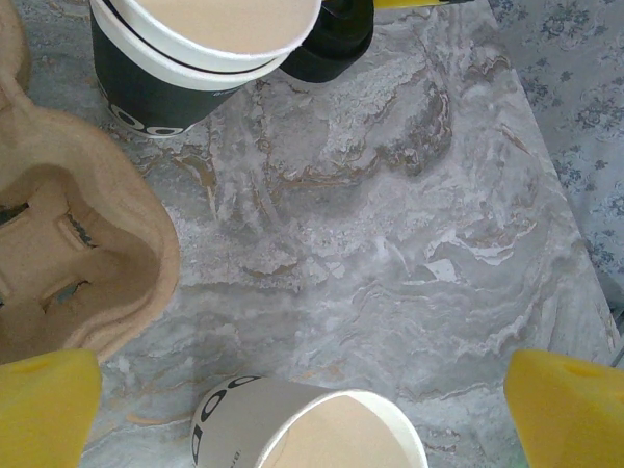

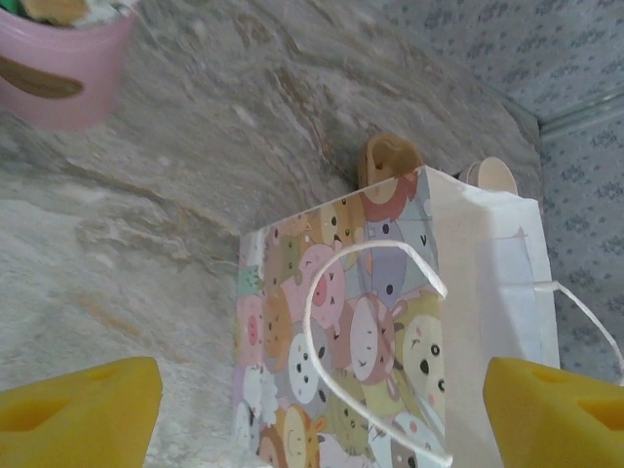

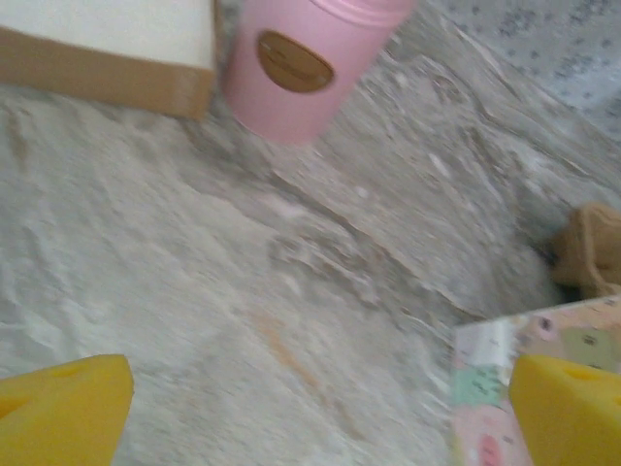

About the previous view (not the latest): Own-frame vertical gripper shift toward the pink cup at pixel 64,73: up
